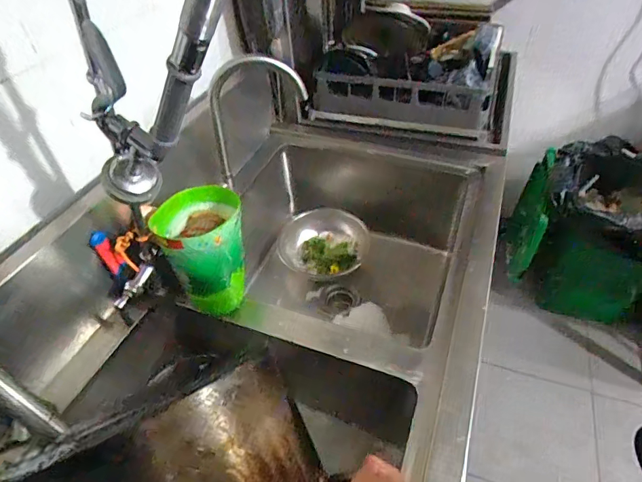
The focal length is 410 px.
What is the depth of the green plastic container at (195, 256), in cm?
73.9
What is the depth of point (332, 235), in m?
1.12
